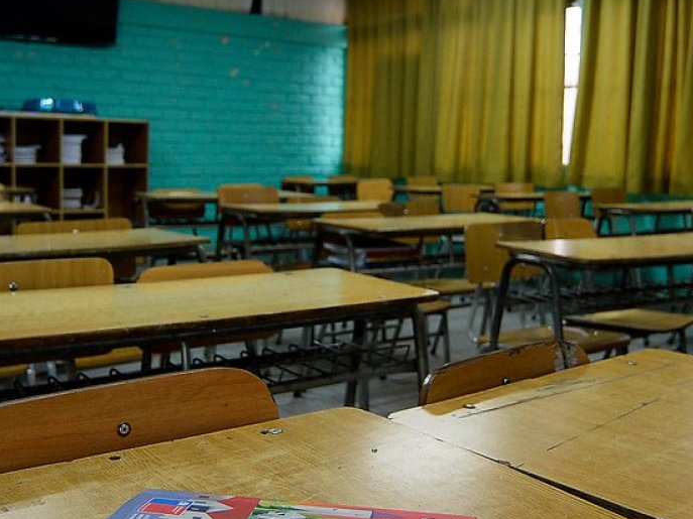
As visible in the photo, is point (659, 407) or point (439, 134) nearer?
point (659, 407)

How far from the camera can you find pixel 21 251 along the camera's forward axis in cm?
288

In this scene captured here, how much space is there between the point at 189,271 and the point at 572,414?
1455 millimetres

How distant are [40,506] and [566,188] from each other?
23.9ft

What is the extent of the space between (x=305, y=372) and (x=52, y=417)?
121cm

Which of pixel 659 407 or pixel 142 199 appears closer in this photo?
pixel 659 407

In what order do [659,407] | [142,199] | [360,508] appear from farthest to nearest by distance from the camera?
[142,199], [659,407], [360,508]

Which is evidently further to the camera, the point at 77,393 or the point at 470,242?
the point at 470,242

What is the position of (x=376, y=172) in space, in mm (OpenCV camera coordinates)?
(332, -958, 9785)

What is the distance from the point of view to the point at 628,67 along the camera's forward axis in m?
7.18

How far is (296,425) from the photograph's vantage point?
1.18 metres

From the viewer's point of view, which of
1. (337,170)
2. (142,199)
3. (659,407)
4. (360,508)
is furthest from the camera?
(337,170)

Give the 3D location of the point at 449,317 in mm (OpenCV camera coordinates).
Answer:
(690, 394, 5942)

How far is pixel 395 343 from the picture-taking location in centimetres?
226

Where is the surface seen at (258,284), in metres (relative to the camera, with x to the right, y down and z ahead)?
(-0.24, 0.07, 2.40)

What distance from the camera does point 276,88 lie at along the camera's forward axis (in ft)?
32.1

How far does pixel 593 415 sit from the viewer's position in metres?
1.30

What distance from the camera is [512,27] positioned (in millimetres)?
8165

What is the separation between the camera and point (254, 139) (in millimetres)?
9672

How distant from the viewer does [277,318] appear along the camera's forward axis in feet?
6.51

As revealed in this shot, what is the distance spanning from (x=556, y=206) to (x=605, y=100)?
171 centimetres

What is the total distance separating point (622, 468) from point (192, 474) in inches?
20.5

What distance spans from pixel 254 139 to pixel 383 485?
29.2ft
